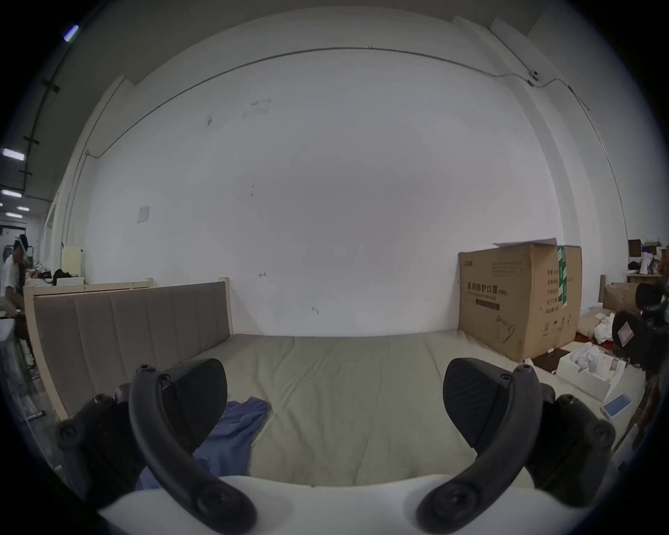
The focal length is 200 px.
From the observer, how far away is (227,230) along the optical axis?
121.3cm

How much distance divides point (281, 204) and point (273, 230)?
0.18m

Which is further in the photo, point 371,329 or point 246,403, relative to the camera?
point 371,329

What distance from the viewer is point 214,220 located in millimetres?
1221

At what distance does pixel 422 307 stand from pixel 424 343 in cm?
27.3

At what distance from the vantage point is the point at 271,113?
1.21 meters

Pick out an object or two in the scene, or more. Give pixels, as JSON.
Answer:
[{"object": "grey padded headboard", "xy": [130, 325]}, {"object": "thin cable", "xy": [325, 49]}]

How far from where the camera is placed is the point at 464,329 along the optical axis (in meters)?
1.02

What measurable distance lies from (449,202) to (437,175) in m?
0.20

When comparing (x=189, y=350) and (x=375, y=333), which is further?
(x=375, y=333)

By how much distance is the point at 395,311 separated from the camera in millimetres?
1144

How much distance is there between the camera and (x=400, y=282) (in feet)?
3.76

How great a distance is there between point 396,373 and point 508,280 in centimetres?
63.6

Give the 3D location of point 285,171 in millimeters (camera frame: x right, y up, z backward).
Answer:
(-328, 643, -1193)

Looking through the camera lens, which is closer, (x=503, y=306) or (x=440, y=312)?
(x=503, y=306)

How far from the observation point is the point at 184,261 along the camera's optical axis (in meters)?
1.24

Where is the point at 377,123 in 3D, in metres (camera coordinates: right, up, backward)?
(0.308, 1.039, -1.157)

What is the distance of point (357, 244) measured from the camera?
3.817 ft
